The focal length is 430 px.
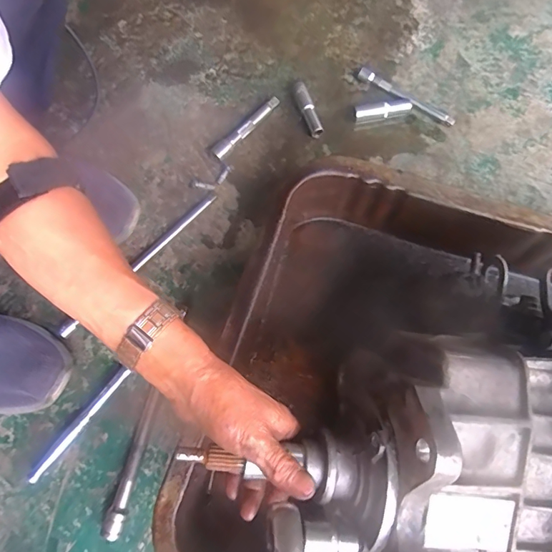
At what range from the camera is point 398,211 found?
19.23 inches

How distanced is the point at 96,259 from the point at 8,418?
30.5 cm

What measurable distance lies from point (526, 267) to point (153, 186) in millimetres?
474

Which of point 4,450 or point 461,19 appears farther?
point 461,19

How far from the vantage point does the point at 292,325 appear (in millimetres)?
506

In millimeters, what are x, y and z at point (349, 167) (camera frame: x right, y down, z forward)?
(80, -118, 463)

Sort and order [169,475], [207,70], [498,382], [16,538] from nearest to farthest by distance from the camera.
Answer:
1. [498,382]
2. [169,475]
3. [16,538]
4. [207,70]

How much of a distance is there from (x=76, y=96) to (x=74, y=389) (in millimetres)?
406

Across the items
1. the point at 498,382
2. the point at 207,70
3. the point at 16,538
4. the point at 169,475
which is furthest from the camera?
the point at 207,70

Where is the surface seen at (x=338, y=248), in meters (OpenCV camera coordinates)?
(0.078, -0.034, 0.529)

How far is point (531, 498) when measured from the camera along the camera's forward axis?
286 mm

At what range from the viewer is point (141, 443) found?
0.46m

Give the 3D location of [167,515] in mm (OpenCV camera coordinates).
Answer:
(-92, 203, 363)

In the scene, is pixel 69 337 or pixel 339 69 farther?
pixel 339 69

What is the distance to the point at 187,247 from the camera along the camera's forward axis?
545mm

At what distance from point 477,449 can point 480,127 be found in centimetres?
47.6

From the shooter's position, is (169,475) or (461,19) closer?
(169,475)

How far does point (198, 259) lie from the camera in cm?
54.0

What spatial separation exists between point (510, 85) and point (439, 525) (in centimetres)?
60.2

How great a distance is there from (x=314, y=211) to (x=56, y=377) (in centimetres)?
35.1

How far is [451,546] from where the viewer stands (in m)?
0.28

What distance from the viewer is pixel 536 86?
2.038 ft

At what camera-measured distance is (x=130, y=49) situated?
0.63m
